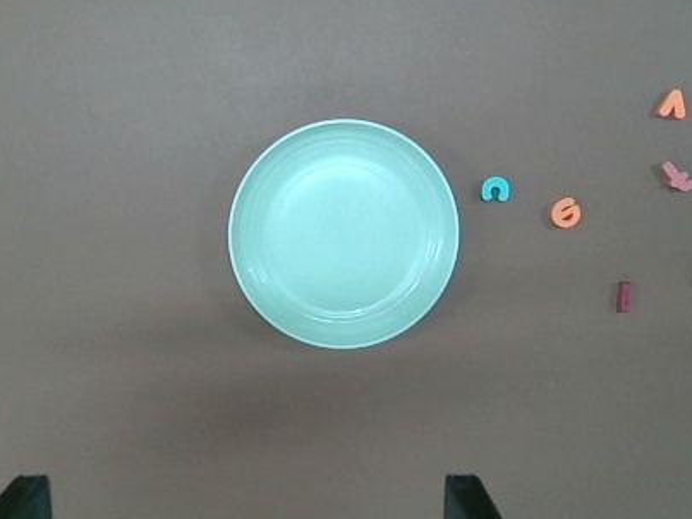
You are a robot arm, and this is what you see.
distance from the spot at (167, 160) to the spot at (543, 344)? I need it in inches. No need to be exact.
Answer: 15 inches
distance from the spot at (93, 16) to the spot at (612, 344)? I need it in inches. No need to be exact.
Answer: 22 inches
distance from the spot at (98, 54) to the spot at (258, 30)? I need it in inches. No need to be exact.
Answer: 5 inches
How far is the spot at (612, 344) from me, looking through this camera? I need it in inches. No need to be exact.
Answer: 25 inches
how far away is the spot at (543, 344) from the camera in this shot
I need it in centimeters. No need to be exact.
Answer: 63 centimeters
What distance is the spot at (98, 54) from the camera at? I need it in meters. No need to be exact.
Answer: 0.55 meters
